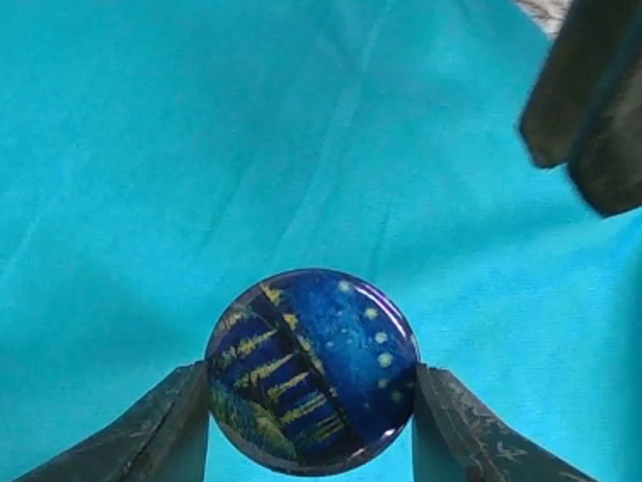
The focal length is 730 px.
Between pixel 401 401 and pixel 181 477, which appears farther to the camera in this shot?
pixel 401 401

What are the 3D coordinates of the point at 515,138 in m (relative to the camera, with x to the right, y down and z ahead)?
(0.080, -0.042, 0.304)

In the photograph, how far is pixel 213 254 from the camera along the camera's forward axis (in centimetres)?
25.6

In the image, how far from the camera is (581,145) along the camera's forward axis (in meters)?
0.116

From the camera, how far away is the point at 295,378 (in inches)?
5.55

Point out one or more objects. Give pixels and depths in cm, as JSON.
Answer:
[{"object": "brooch", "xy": [310, 372], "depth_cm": 14.1}]

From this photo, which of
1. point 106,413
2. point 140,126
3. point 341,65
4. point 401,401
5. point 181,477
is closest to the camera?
point 181,477

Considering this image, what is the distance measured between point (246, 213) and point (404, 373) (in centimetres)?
13.2

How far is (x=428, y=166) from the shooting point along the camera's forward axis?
0.290 meters

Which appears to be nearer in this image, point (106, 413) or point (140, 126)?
point (106, 413)

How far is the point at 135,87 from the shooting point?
0.258 meters

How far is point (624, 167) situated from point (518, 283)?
18.5cm

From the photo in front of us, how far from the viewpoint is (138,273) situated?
0.246 m

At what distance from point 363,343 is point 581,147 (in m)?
0.054

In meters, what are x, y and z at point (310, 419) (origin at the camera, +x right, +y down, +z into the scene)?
(-0.002, 0.035, 0.142)

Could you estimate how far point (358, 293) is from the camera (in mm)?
144

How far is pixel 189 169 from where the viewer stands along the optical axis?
0.850 ft

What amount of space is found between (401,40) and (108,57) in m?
0.113
